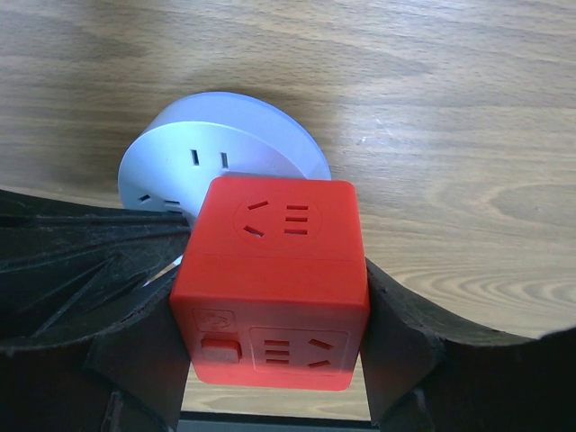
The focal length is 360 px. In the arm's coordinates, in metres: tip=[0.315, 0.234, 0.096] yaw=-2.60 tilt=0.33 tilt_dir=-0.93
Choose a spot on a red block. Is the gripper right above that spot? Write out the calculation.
Red block: pixel (268, 299)
Going straight down, the gripper lands at: (277, 264)
Offset right in the image: about 0.001 m
Offset up in the image: about 0.021 m (measured in the arm's xy plane; from this camera angle, the point appears below the landing spot)
Image right, in the arm's axes = (cos(yaw), sin(yaw)) = (cos(-2.60), sin(-2.60)) = (-0.857, -0.516)
Image up, in the arm's axes = (-sin(yaw), cos(yaw)) = (0.516, -0.857)
Move = offset right * image right + offset up * image up = 0.001 * (-0.857, -0.516) + 0.021 * (0.516, -0.857) = (0.010, -0.019) m
Target = tip + move = (0.315, 0.234) + (0.010, -0.019) = (0.325, 0.215) m
Distance to move = sqrt(0.010^2 + (-0.019)^2) = 0.021 m
Lined up (within 0.02 m)? 0.021 >= 0.02, so no
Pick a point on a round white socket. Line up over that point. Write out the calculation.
Round white socket: pixel (209, 135)
Going straight down, the gripper lands at: (277, 264)
Offset right in the image: about -0.026 m
Offset up in the image: about 0.050 m
Image right, in the arm's axes = (cos(yaw), sin(yaw)) = (cos(-2.60), sin(-2.60)) = (-0.857, -0.516)
Image up, in the arm's axes = (-sin(yaw), cos(yaw)) = (0.516, -0.857)
Move = offset right * image right + offset up * image up = -0.026 * (-0.857, -0.516) + 0.050 * (0.516, -0.857) = (0.048, -0.029) m
Target = tip + move = (0.315, 0.234) + (0.048, -0.029) = (0.363, 0.205) m
Distance to move = sqrt(0.048^2 + (-0.029)^2) = 0.056 m
Lined up already (within 0.02 m)? 0.056 >= 0.02, so no
